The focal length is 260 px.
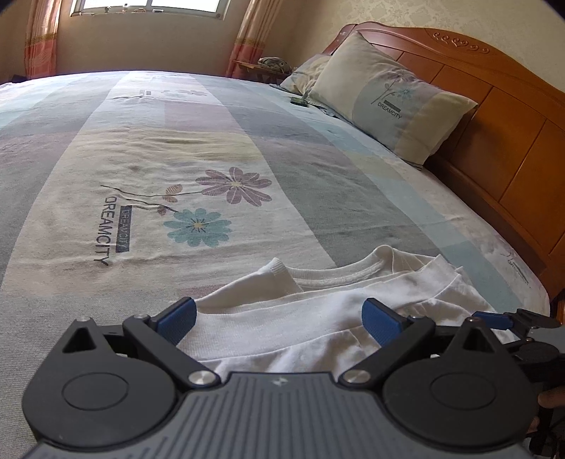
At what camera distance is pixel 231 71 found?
1945mm

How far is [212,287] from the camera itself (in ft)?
0.72

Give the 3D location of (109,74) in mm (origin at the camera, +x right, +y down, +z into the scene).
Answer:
(-765, -739, 827)

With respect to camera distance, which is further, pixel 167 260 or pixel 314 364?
pixel 167 260

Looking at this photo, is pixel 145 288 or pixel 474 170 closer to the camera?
pixel 145 288

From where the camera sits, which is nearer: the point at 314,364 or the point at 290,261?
the point at 314,364

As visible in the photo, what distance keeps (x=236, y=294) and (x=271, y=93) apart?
3.793 ft

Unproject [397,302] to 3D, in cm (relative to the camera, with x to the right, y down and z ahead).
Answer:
(11.7, 6.3, 23.9)

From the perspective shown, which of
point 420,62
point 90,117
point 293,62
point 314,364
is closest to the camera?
point 314,364

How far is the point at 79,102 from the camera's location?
0.47m

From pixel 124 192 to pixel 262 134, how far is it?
0.35 meters

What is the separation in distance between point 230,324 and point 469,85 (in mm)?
1161

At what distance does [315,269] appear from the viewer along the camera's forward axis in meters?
0.27

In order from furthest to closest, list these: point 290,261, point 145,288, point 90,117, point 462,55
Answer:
1. point 462,55
2. point 90,117
3. point 290,261
4. point 145,288

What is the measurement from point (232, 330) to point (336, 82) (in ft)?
3.56

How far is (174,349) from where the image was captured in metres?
0.07

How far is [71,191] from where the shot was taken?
241 millimetres

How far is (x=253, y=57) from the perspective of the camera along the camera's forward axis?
189.0 cm

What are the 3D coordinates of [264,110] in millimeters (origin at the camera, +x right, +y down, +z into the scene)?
(-46, -390, 737)

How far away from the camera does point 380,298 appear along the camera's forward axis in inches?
9.52

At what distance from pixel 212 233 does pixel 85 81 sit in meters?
1.01

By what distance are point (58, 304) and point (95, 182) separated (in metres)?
0.18

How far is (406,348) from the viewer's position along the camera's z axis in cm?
7.1
